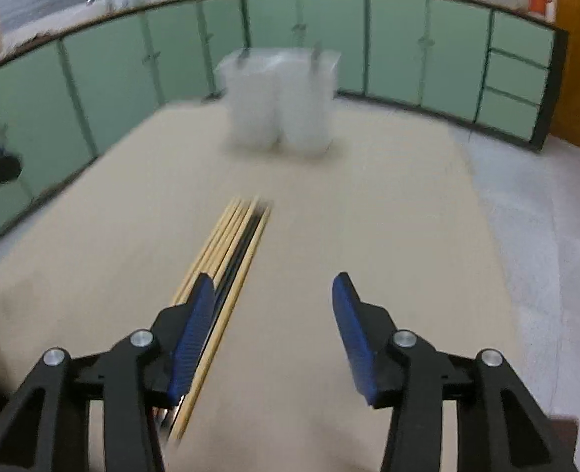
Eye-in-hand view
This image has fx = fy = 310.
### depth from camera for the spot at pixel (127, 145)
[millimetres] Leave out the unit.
464

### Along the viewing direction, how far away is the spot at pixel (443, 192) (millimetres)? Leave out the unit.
336

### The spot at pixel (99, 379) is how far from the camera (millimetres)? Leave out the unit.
63

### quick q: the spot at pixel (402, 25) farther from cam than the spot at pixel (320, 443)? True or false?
true

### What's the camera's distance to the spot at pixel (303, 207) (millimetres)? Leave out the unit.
327

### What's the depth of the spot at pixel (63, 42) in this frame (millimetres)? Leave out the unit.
921

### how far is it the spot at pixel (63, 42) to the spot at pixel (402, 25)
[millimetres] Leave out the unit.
1795

